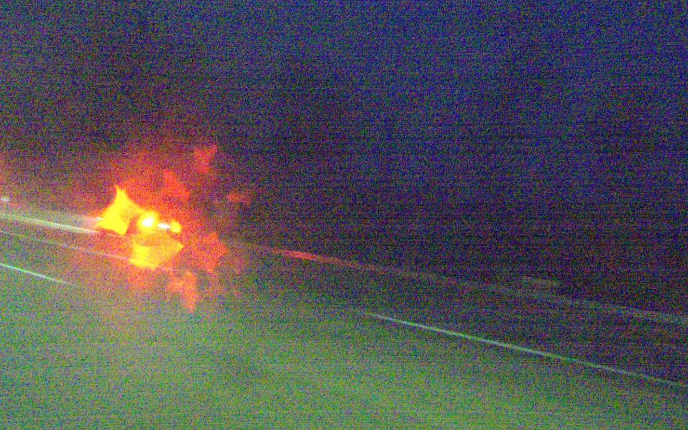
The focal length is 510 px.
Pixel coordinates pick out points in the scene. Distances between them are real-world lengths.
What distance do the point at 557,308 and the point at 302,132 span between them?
1479 inches

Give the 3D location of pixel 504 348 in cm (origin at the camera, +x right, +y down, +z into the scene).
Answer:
(278, 221, 859)

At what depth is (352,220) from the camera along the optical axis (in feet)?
121

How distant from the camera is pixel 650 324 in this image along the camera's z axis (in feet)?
57.6

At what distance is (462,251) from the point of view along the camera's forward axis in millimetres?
43737

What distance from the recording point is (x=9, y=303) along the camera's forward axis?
278 inches

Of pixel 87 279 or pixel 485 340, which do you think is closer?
pixel 485 340

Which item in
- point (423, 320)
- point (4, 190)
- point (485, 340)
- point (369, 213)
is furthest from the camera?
point (4, 190)

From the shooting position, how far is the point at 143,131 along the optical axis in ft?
155

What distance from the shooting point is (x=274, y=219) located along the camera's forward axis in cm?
3971

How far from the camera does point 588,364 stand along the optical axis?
7823 millimetres

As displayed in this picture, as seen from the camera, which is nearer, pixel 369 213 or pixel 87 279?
pixel 87 279

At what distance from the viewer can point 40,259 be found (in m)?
12.5

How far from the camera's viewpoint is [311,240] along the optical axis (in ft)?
120

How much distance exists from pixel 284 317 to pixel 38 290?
3.85 m

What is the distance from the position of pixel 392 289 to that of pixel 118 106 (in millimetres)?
33193

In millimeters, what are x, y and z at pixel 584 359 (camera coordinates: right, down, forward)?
(3952, 2278, 8088)

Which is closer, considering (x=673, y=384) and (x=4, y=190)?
(x=673, y=384)

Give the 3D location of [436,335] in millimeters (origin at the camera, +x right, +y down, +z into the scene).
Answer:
(1657, 2062, 8931)

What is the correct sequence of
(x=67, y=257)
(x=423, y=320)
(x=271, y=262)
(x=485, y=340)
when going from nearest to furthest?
(x=485, y=340)
(x=423, y=320)
(x=67, y=257)
(x=271, y=262)

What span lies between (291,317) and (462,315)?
19.2 ft

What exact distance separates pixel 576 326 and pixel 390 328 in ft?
31.2

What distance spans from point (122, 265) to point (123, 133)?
122 ft
